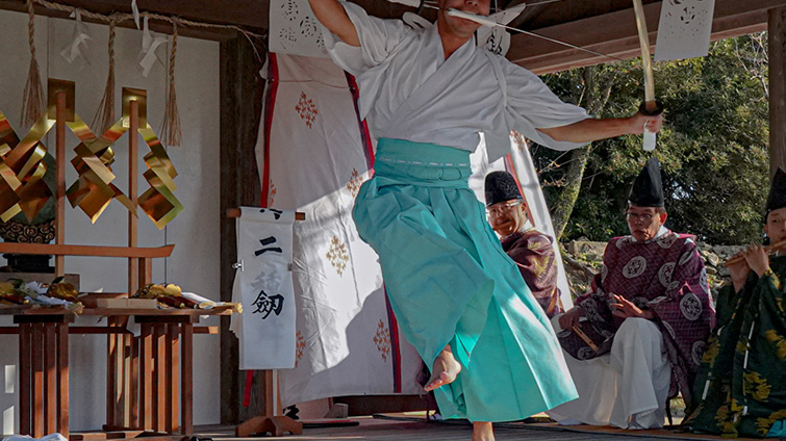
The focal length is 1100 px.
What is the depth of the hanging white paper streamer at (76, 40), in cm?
534.0
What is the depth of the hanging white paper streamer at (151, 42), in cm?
550.4
